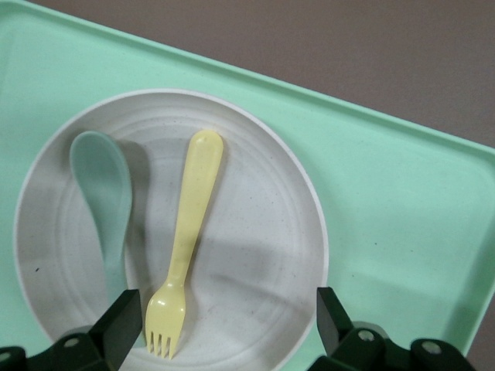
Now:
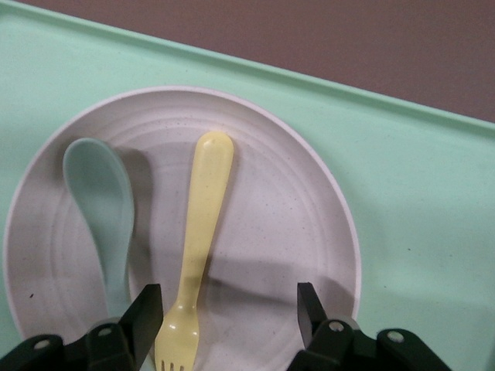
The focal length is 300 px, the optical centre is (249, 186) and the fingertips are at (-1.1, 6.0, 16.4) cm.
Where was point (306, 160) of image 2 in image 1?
[286, 160]
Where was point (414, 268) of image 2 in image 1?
[379, 260]
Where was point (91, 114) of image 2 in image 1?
[96, 110]
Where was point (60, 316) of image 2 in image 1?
[62, 289]
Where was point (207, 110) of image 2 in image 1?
[201, 111]
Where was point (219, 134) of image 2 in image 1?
[210, 133]
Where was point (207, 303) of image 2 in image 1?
[194, 283]
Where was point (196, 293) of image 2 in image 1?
[185, 273]
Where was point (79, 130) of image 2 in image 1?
[85, 123]
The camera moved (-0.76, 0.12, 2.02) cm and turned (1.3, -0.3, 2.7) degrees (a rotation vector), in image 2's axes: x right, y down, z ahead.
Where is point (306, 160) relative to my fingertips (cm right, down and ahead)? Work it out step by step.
In image 1: (286, 160)
Lens distortion: small
Corrected for the turn = (286, 160) rotated by (-1.3, 0.3, -2.7) degrees = (286, 165)
Shift in x = 286 − 306 = -20 px
Pixels from centre = 286 − 249 = 37 px
Depth = (focal length × move right − pixels from centre × move ahead) / shift = (300 × (-0.76) − 37 × 2.02) / (-20) = (-228 − 74.74) / (-20) = -302.74 / (-20) = 15.1 cm
Right of the camera = (x − centre x) × depth / focal length = (306 − 249) × 15.1 / 300 = 2.9 cm
Down from the camera = (y − centre y) × depth / focal length = (160 − 186) × 15.1 / 300 = -1.3 cm
Offset = (right, down, depth) − fingertips = (2.9, -1.3, 15.1) − (-1.1, 6.0, 16.4) = (4.0, -7.3, -1.3) cm
Is that point where the fingertips would close? no
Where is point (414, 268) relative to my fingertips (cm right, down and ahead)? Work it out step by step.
In image 1: (379, 260)
Lens distortion: small
Corrected for the turn = (379, 260) rotated by (-1.3, 0.3, -2.7) degrees = (385, 261)
Shift in x = 385 − 414 = -29 px
Pixels from centre = 385 − 249 = 136 px
Depth = (focal length × move right − pixels from centre × move ahead) / shift = (300 × (-0.76) − 136 × 2.02) / (-29) = (-228 − 274.72) / (-29) = -502.72 / (-29) = 17.3 cm
Right of the camera = (x − centre x) × depth / focal length = (414 − 249) × 17.3 / 300 = 9.5 cm
Down from the camera = (y − centre y) × depth / focal length = (268 − 186) × 17.3 / 300 = 4.7 cm
Offset = (right, down, depth) − fingertips = (9.5, 4.7, 17.3) − (-1.1, 6.0, 16.4) = (10.6, -1.3, 0.9) cm
Is that point where the fingertips would close? no
